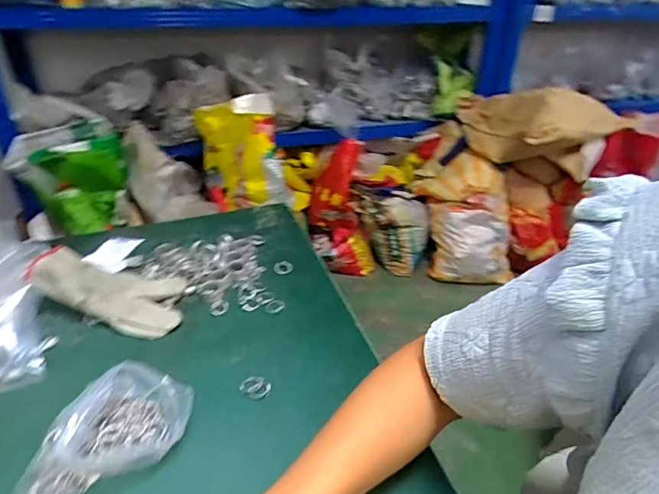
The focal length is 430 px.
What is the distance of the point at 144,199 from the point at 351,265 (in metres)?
0.870

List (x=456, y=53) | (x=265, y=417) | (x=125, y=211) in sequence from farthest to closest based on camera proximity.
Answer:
(x=456, y=53) → (x=125, y=211) → (x=265, y=417)

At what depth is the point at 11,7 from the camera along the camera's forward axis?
1292 mm

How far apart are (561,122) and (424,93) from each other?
63.5 centimetres

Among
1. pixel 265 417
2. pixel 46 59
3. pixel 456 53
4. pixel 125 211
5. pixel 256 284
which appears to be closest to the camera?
pixel 265 417

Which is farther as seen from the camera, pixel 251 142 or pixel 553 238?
pixel 553 238

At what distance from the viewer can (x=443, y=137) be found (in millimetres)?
1900

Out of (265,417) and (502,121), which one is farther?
(502,121)

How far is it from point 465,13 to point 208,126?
3.674ft

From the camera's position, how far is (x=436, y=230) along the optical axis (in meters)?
1.883

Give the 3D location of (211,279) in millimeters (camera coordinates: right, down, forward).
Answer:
(-158, 44, 579)

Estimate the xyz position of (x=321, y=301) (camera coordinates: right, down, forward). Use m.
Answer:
(-0.010, 0.073, 0.576)

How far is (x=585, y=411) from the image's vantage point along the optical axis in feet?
0.747

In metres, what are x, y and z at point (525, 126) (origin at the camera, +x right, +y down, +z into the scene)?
(0.728, -0.449, 1.613)

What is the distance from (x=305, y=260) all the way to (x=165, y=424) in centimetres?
31.3

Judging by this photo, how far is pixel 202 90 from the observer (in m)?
1.596

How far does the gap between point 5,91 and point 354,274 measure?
4.613 feet

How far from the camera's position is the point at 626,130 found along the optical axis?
1.655 metres

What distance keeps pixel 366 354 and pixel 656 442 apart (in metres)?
0.320

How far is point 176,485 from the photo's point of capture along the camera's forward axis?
36.2 cm

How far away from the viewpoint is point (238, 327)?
0.524m

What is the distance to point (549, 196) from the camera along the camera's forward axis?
1.790 m

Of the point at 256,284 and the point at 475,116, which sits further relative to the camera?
the point at 475,116
